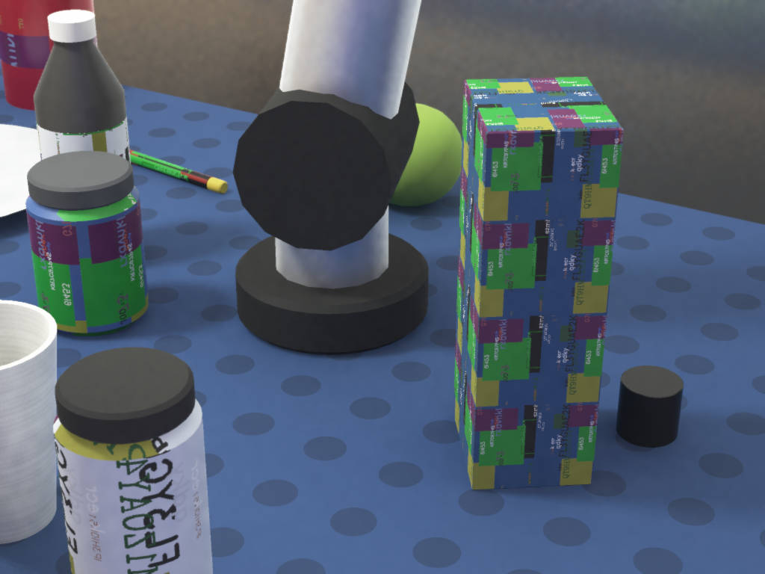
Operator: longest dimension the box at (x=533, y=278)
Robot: 21.4 cm, roughly.
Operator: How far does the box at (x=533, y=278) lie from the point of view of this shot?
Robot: 66.4 cm, roughly.
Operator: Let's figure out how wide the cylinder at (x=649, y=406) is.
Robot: 3.3 cm wide.
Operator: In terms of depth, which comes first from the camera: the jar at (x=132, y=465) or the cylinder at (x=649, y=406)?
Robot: the jar
